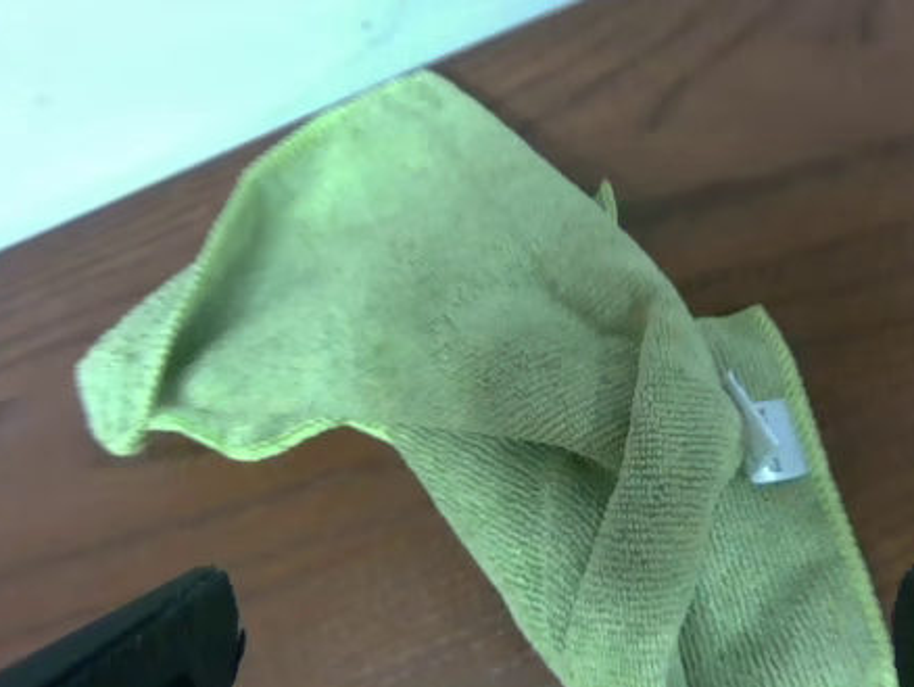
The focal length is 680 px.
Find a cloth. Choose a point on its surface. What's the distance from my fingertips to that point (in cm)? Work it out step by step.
Where the fingertips would meet: pixel (553, 621), depth ≈ 9.5 cm
Cloth: pixel (420, 301), depth ≈ 17.7 cm
Ahead = object depth − fingertip depth = 17.7 − 9.5 = 8.2 cm
Right of the fingertips ≈ -3.5 cm
Down from the fingertips ≈ -5.3 cm
Total distance = √(ahead² + right² + down²) = √(8.2² + (-3.5)² + (-5.3)²) = 10.4 cm
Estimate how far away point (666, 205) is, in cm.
21.6
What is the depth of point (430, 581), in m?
0.20
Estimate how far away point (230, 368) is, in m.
0.19
